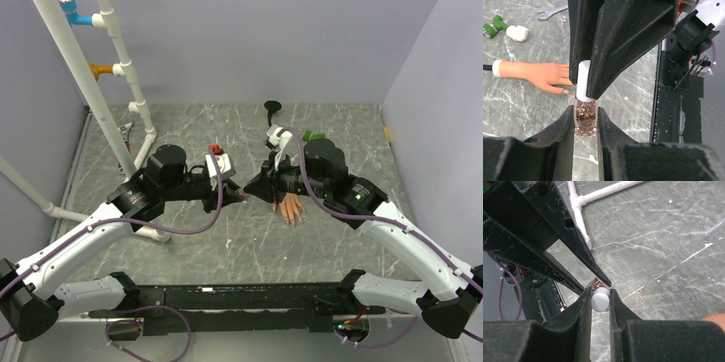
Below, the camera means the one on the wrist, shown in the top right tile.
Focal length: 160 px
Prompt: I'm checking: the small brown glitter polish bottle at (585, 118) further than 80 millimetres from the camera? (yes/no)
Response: Yes

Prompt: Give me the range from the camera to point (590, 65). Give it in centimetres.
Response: Estimated at 10.7 centimetres.

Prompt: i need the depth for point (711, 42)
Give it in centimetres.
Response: Depth: 37.7 centimetres.

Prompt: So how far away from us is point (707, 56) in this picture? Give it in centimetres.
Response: About 51.4 centimetres from the camera.

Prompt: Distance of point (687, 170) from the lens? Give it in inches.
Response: Roughly 1.2 inches.

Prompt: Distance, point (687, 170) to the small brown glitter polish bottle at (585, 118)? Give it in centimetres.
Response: 10.6 centimetres

